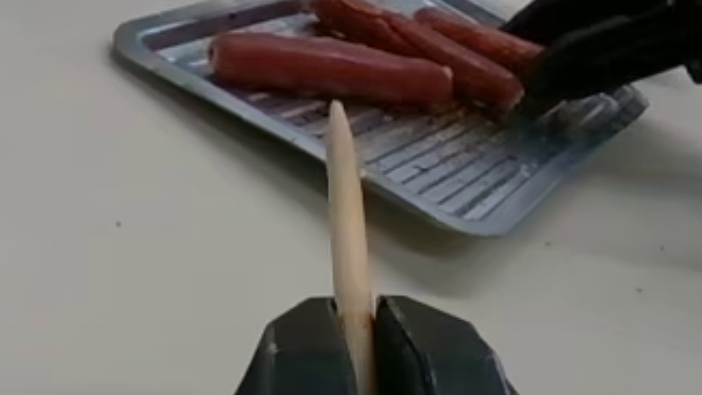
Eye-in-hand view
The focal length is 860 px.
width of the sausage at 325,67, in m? 0.021 m
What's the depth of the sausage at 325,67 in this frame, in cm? 29.6 cm
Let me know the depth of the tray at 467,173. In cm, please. 29.4 cm
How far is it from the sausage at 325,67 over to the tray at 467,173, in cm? 6.1 cm
